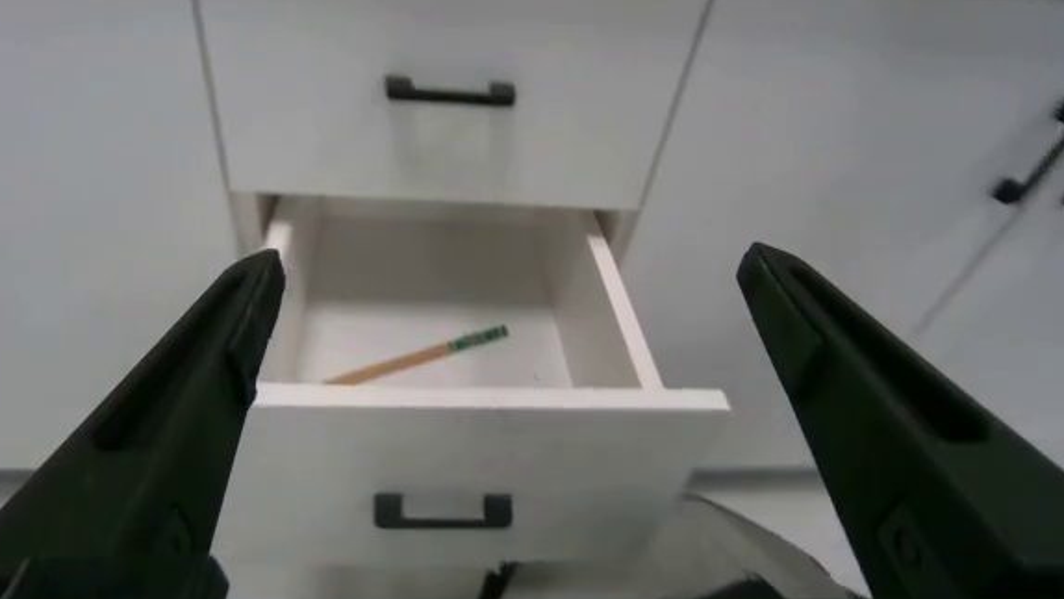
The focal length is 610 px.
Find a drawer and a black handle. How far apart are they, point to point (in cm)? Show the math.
Drawer: at (562, 28), depth ≈ 45.8 cm
Black handle: at (390, 501), depth ≈ 44.2 cm
Offset in the image plane ≈ 37.3 cm
Depth offset = 45.8 - 44.2 = 1.6 cm
Total distance = √(offset in the image plane² + depth offset²) = √(37.3² + 1.6²) = 37.3 cm
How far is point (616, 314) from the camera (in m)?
0.533
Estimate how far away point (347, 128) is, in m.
0.495
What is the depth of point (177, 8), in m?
0.424
